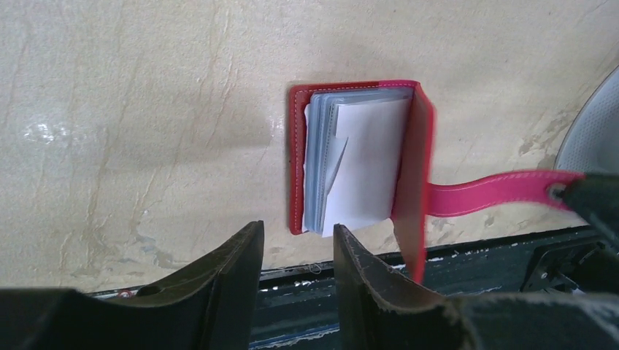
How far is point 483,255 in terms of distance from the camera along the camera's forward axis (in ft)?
1.096

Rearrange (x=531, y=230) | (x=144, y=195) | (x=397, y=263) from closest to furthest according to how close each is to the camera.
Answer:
(x=144, y=195)
(x=397, y=263)
(x=531, y=230)

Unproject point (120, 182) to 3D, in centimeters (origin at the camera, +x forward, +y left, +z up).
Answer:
(16.9, 10.5, -0.3)

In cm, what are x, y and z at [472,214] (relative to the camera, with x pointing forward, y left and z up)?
(29.9, -15.2, -3.6)

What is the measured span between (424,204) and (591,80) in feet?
0.775

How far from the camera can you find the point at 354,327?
78mm

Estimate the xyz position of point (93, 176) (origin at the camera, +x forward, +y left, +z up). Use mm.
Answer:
(163, 116, 0)

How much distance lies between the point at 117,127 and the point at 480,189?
0.181m

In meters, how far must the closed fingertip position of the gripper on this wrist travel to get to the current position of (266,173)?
0.061

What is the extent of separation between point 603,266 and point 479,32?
0.358 m

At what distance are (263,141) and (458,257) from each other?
24.3cm

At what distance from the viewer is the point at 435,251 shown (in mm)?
308

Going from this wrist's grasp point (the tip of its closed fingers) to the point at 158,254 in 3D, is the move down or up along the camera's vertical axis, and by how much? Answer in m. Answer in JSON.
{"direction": "down", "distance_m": 0.024}

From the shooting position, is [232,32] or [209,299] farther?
[232,32]

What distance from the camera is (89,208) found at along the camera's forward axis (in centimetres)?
16.9

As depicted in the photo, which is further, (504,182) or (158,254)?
(158,254)

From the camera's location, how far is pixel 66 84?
140 mm

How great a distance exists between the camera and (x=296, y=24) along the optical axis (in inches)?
6.45

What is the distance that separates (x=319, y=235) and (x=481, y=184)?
126 mm

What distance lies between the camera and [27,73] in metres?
0.134

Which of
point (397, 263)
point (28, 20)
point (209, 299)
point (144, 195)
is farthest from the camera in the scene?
point (397, 263)

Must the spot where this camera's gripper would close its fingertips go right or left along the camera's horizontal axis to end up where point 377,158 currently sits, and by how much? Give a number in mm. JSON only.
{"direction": "right", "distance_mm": 49}

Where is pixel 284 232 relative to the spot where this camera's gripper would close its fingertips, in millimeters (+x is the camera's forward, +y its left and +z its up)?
(78, 14, -16)

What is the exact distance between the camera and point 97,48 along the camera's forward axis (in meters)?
0.138

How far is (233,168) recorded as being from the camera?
189mm

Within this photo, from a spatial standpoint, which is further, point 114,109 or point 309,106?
point 309,106

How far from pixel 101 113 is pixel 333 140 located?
122mm
